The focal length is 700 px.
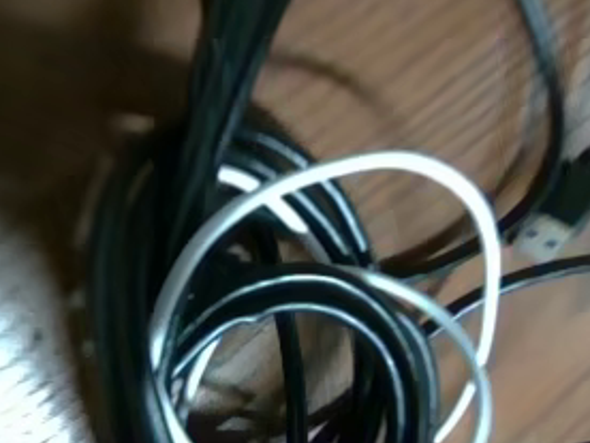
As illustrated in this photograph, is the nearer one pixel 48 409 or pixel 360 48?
pixel 48 409

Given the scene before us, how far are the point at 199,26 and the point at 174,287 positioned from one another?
48mm

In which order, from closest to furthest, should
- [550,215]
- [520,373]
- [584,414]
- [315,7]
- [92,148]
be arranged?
[92,148] → [315,7] → [550,215] → [520,373] → [584,414]

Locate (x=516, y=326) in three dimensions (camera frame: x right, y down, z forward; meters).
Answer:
(0.065, 0.032, 0.211)

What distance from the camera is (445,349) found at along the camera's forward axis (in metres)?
0.20

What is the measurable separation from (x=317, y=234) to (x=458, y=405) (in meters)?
0.09

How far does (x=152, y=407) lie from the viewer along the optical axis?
0.398 ft

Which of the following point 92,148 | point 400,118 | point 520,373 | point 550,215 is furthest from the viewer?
point 520,373

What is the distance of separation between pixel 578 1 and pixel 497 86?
3.4 cm

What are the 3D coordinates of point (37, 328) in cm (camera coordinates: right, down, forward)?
(-4.8, 2.0, 12.4)

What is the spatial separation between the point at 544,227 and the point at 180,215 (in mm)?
116

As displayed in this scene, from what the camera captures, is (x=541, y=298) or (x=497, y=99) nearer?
(x=497, y=99)

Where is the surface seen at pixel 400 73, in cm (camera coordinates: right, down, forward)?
(2.3, -3.3, 16.2)

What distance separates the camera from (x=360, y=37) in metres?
0.15

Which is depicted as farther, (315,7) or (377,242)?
(377,242)

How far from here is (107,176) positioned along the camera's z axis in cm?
12.6

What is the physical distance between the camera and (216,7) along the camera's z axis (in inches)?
5.04

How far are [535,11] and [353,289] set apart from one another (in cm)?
9.1

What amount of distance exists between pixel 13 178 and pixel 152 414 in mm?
48

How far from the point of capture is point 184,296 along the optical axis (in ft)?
0.41

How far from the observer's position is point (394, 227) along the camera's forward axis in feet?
0.56

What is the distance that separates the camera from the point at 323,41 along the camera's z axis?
0.485ft

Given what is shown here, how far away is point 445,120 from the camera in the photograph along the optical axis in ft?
0.57
